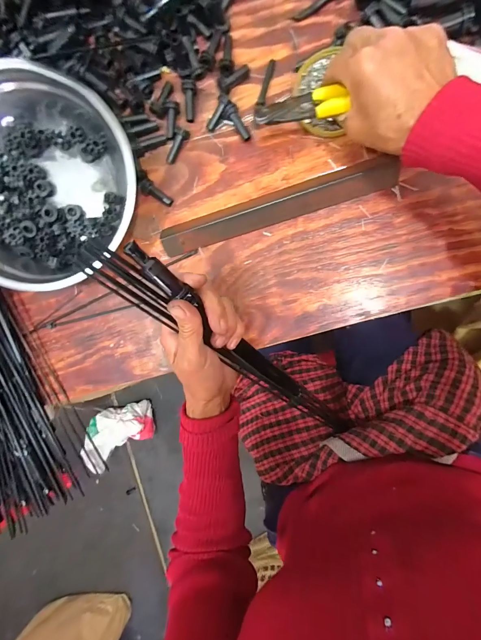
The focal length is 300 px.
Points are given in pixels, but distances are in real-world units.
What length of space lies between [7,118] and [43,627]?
1.715 metres

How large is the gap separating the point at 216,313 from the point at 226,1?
345mm

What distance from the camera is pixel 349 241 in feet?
1.108

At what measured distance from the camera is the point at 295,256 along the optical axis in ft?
1.145

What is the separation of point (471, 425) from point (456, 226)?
0.267 meters

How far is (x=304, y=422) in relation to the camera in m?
0.513

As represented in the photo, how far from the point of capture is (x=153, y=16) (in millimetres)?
332

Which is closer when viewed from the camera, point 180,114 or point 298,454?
point 180,114

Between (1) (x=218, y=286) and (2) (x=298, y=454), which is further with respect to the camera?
(2) (x=298, y=454)

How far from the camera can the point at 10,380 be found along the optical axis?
0.387 meters

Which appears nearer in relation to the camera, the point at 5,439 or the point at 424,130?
the point at 424,130

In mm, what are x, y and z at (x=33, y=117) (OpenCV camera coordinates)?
(-248, -242, 361)

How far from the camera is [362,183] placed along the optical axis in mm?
327

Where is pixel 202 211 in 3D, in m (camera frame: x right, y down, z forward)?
(-0.045, -0.129, 0.356)

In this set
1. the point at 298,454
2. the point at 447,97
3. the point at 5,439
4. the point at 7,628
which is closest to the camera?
the point at 447,97

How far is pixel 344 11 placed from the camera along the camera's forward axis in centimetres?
32.3

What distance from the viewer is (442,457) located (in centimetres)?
40.7

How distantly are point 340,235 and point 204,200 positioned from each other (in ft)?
0.531

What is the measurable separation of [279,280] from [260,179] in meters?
0.119

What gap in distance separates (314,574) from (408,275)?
303 millimetres

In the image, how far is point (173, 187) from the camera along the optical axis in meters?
0.359

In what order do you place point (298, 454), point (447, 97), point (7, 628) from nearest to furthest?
point (447, 97) < point (298, 454) < point (7, 628)

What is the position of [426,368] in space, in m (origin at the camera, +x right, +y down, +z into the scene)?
(0.290, 0.076, 0.470)
